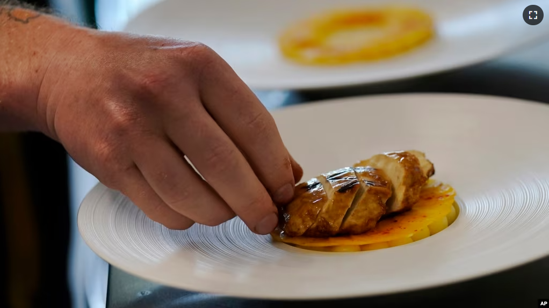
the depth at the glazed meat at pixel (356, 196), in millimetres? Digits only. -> 496
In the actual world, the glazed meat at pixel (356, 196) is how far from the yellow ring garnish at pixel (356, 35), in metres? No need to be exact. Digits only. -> 0.38
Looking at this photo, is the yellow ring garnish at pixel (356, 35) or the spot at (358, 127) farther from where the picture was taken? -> yellow ring garnish at pixel (356, 35)
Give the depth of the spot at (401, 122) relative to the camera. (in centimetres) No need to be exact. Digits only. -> 61
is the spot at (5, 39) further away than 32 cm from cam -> Yep
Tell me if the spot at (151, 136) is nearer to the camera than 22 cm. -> Nope
